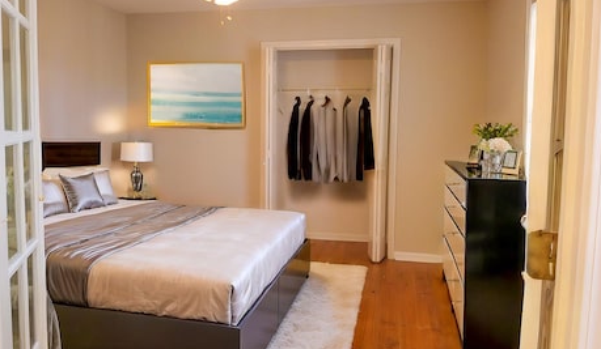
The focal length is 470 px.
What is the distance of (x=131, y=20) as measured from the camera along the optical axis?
5298mm

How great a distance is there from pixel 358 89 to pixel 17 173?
4321 mm

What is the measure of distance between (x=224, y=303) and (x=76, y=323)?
83 centimetres

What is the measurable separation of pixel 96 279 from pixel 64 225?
983mm

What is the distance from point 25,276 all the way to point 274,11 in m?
4.23

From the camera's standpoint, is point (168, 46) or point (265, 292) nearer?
point (265, 292)

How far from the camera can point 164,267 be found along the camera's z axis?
230cm

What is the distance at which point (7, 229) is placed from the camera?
112 centimetres

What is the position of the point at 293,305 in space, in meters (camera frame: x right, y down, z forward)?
(-0.05, 0.95, 3.38)

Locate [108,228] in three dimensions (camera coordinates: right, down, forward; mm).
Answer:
(-1295, 361, 3081)

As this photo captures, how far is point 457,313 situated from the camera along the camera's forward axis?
2.98 m

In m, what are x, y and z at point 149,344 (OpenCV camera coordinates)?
(-0.74, 0.83, 2.24)

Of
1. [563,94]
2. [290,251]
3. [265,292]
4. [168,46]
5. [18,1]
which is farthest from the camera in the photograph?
[168,46]

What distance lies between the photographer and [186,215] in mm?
3679

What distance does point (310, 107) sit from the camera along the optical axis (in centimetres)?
517

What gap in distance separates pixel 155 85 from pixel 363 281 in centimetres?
322

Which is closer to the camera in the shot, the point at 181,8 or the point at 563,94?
the point at 563,94

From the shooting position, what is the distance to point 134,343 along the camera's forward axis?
227 centimetres

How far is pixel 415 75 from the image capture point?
4.72m

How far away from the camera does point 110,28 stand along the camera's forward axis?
501 cm

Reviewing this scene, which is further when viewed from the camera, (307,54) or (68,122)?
(307,54)

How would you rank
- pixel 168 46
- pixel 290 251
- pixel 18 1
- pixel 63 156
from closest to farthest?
pixel 18 1 < pixel 290 251 < pixel 63 156 < pixel 168 46

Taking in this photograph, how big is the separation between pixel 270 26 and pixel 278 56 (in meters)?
0.40
